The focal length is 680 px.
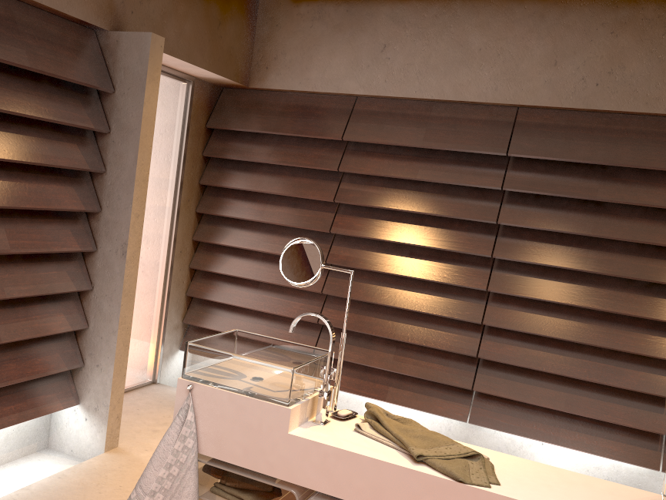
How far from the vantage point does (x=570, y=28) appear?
3712 millimetres

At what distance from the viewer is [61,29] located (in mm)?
2991

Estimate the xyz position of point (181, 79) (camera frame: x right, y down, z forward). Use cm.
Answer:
(-95, -106, 423)

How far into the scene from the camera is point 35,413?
3.05m

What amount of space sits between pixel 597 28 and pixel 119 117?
99.2 inches

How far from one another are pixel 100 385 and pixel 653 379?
2.77 m

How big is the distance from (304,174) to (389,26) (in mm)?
1034

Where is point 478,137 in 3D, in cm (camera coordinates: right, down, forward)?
(82, -64, 388)

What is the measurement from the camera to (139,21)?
339 centimetres

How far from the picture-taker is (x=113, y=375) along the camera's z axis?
10.6 ft

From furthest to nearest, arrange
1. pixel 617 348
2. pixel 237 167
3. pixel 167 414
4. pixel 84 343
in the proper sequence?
pixel 237 167
pixel 167 414
pixel 617 348
pixel 84 343

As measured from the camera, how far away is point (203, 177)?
179 inches

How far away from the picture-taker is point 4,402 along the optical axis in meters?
2.93

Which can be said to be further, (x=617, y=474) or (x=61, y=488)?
(x=617, y=474)

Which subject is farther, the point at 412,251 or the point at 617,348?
the point at 412,251

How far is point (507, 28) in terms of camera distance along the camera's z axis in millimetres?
3837

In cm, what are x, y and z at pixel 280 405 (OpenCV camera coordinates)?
(-16, 49, 215)

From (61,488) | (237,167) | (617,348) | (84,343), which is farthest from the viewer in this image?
(237,167)

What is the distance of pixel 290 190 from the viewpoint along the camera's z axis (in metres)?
4.29

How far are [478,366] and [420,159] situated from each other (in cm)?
124

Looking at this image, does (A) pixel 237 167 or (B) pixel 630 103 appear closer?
(B) pixel 630 103

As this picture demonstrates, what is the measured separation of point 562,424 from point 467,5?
2.40 meters

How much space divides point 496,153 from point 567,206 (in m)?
0.48
